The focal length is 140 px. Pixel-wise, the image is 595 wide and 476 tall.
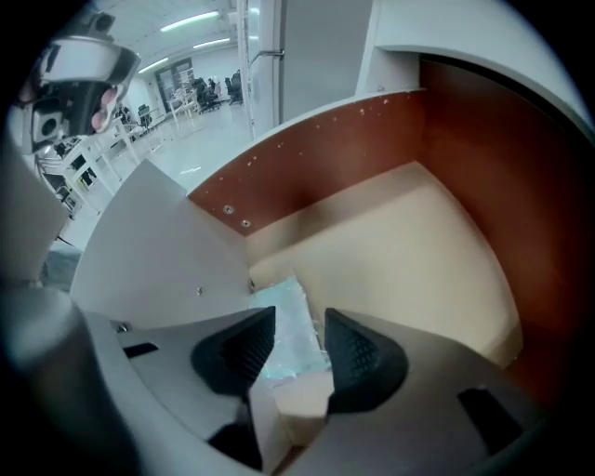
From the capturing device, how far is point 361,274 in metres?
0.13

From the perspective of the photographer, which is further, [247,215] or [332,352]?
[247,215]

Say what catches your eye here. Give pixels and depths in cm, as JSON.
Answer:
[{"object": "small pale green packet", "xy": [279, 302], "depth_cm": 14.2}, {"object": "tan drawer floor", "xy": [409, 251], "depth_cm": 11.4}]

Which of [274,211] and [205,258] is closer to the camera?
[205,258]

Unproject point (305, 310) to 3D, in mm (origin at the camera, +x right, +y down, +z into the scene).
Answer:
(7, 70, 131)

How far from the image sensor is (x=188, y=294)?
0.09m

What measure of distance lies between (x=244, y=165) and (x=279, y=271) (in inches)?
4.54

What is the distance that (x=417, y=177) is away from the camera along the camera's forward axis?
0.438ft

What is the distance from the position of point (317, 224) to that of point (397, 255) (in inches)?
3.56

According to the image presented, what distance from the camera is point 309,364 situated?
110mm

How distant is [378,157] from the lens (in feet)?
0.43

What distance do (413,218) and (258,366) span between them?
0.19 m

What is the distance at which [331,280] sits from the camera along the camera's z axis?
0.442 feet

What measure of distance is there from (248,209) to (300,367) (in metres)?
0.18

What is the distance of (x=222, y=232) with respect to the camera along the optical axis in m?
0.15

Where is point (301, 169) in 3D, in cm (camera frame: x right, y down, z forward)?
(0.3, -6.8, 12.9)

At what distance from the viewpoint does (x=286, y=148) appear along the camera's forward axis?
0.11 meters

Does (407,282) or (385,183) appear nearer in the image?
(407,282)
